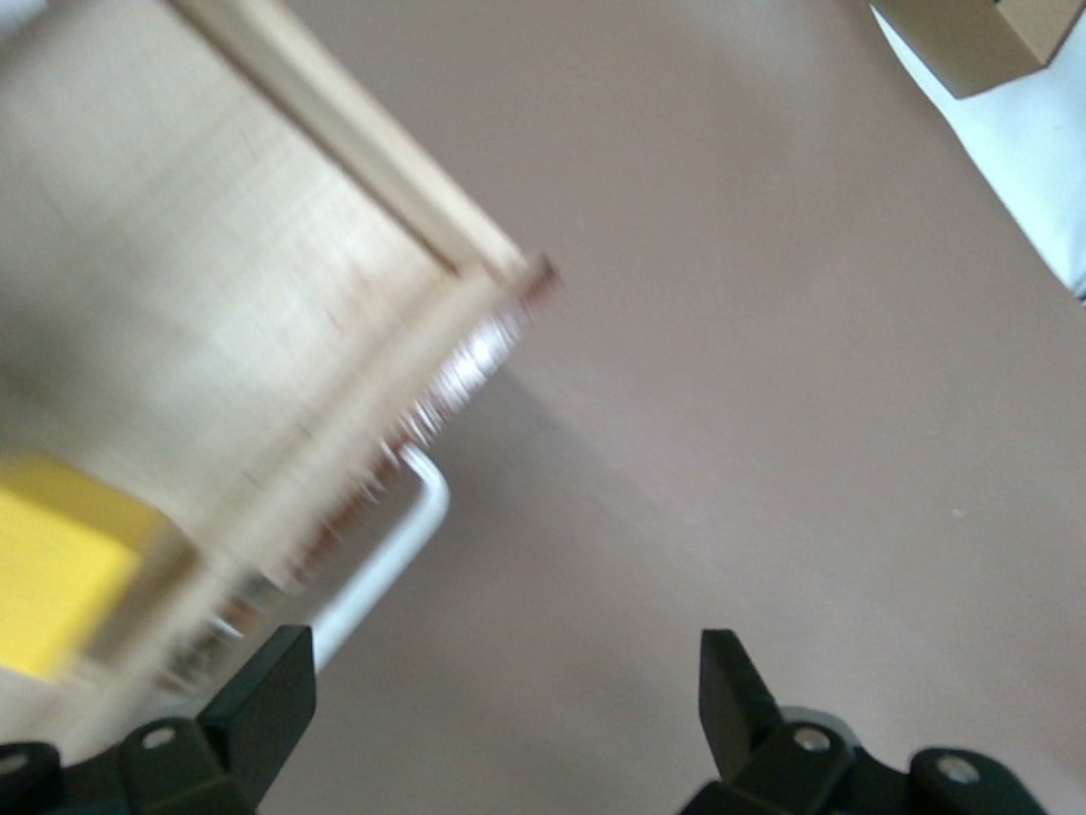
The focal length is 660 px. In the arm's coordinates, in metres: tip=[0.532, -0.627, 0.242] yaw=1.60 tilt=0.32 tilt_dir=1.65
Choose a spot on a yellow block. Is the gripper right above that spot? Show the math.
Yellow block: pixel (77, 535)
Where the gripper would land: (405, 491)
Offset right in the image: about -0.116 m
Offset up in the image: about 0.025 m, after correcting for the viewing angle (in raw pixels, the point is below the landing spot)
Image right, in the arm's axes = (cos(yaw), sin(yaw)) = (cos(1.60), sin(1.60)) = (-0.029, 1.000)
Image up, in the arm's axes = (-sin(yaw), cos(yaw)) = (-1.000, -0.029)
Move = offset right * image right + offset up * image up = -0.116 * (-0.029, 1.000) + 0.025 * (-1.000, -0.029) = (-0.022, -0.117) m
Target = tip + move = (0.532, -0.627) + (-0.022, -0.117) = (0.510, -0.744) m
Length of the move = sqrt((-0.022)^2 + (-0.117)^2) = 0.119 m
Lined up (within 0.02 m)? 0.119 >= 0.02, so no
